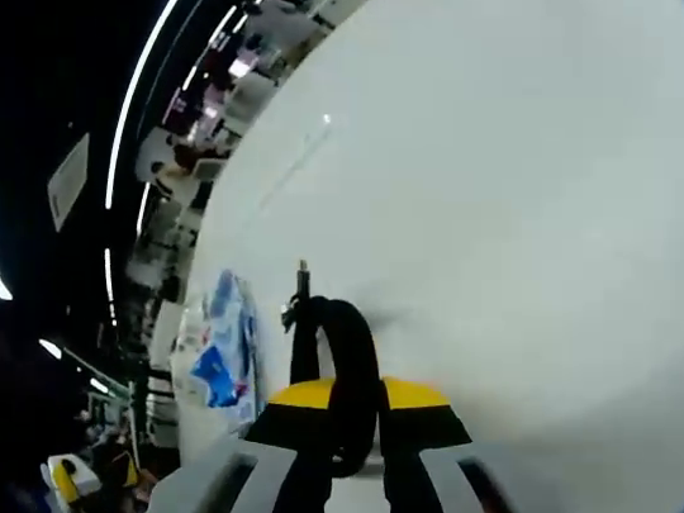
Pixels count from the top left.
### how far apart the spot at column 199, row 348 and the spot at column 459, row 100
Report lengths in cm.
50.7 cm

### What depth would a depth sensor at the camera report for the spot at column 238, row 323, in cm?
27.0 cm

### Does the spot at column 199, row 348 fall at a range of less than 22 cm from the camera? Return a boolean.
false

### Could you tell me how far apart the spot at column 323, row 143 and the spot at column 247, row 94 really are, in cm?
225.7 cm

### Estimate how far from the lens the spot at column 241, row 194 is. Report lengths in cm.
56.0 cm

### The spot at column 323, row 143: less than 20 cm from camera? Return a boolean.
false

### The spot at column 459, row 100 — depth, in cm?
16.0 cm

